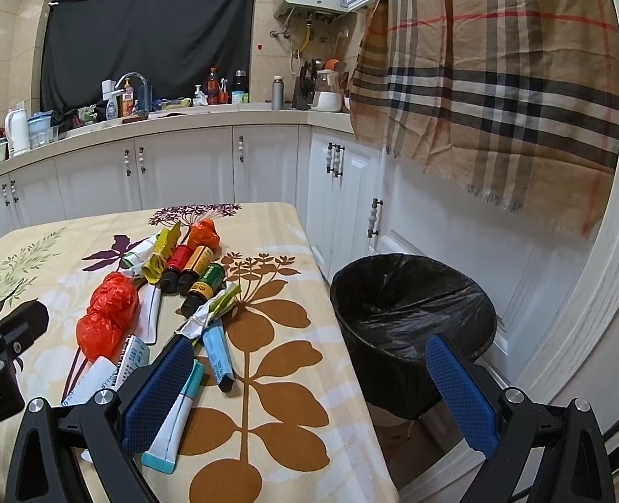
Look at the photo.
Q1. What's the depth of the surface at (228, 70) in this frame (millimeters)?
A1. 1430 mm

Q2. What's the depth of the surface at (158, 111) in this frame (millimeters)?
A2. 1357 mm

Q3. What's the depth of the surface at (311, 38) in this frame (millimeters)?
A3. 1385 mm

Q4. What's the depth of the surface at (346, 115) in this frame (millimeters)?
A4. 823 mm

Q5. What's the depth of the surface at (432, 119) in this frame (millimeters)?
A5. 443 mm

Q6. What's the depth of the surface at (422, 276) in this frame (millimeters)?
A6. 514 mm

